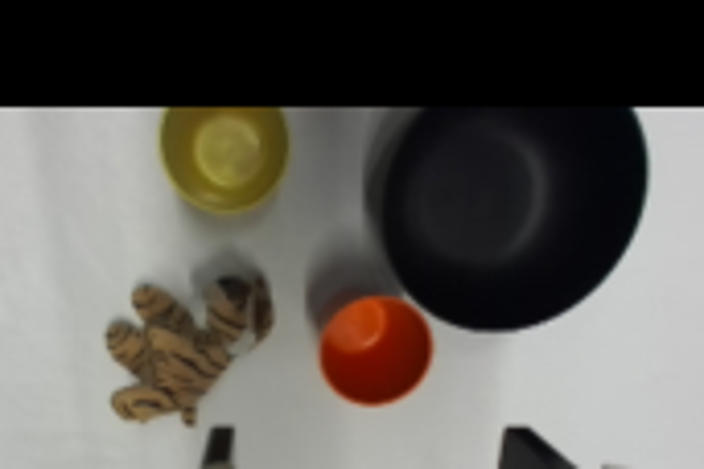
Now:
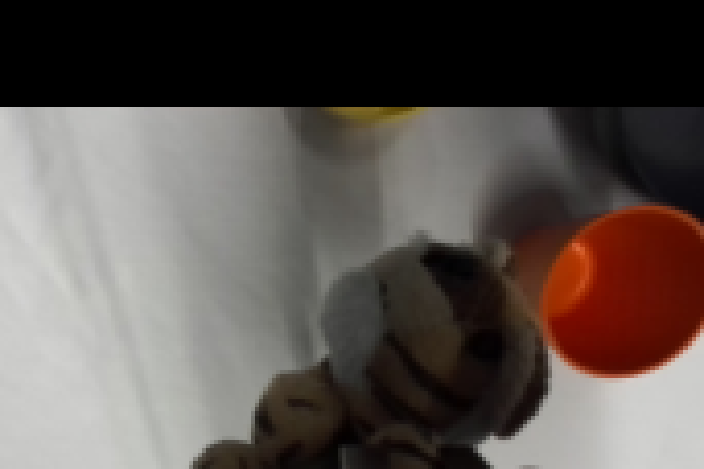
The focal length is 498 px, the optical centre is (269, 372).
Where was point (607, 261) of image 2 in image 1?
[388, 325]
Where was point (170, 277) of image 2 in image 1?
[70, 284]
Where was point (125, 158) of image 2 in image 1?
[43, 187]
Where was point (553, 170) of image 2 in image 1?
[362, 254]
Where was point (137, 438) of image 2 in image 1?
[30, 404]
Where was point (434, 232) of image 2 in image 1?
[275, 283]
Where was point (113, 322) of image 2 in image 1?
[19, 311]
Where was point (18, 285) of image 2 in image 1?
out of view
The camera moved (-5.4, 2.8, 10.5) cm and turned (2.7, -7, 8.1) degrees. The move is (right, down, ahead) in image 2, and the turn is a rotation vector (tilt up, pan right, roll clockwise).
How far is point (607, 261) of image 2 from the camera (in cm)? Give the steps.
Match in image 1: (388, 325)
Lens distortion: small
Corrected for the turn = (388, 325) rotated by (-2.7, 7, -8.1) degrees = (447, 326)
Shift in x = 447 - 607 = -160 px
Pixels from centre = 447 - 269 = 178 px
Depth = (focal length * move right - pixels from centre * move ahead) / shift = (498 * (-5.4) - 178 * 10.5) / (-160) = (-2689.2 - 1869) / (-160) = -4558.2 / (-160) = 28.5 cm
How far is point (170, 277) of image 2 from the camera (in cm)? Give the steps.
Match in image 1: (70, 284)
Lens distortion: small
Corrected for the turn = (70, 284) rotated by (-2.7, 7, -8.1) degrees = (130, 334)
Shift in y = 334 - 277 = 57 px
Pixels from centre = 334 - 372 = -38 px
Depth = (focal length * move down - pixels from centre * move ahead) / shift = (498 * 2.8 - (-38) * 10.5) / 57 = (1394.4 - (-399)) / 57 = 1793.4 / 57 = 31.5 cm
